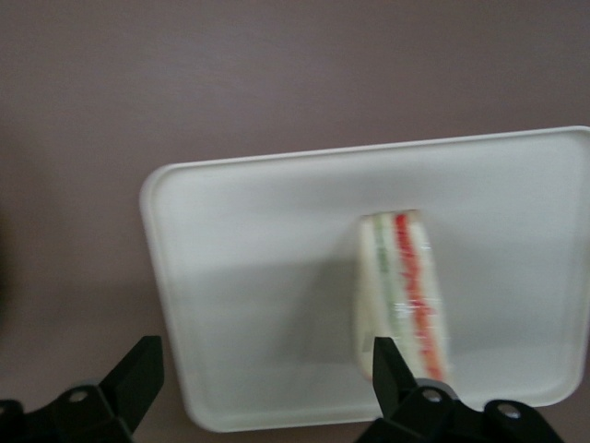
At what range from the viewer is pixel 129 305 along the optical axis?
1.066 feet

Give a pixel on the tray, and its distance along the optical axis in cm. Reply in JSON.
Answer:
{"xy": [258, 277], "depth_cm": 31.5}

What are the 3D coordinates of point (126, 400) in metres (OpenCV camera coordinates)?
(-0.056, 0.057, 0.116)

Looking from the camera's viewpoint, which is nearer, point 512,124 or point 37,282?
point 512,124

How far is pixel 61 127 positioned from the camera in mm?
283

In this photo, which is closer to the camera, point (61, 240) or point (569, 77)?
point (569, 77)

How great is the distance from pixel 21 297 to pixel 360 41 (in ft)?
1.197

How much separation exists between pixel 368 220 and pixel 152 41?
0.216 meters

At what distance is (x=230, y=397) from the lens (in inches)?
13.72

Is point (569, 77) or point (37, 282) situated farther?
point (37, 282)

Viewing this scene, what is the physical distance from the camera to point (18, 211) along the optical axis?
30.1 cm

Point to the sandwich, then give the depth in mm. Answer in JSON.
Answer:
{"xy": [403, 291], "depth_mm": 248}

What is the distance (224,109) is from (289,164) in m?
0.067

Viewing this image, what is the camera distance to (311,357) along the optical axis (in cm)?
33.6

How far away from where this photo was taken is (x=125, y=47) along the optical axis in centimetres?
26.8

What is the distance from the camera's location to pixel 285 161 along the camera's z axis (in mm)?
288

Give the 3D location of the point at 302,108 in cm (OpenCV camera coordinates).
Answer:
(0.4, -9.2, 27.9)

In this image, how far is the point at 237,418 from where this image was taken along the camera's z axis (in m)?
0.354

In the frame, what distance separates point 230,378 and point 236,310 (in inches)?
2.90
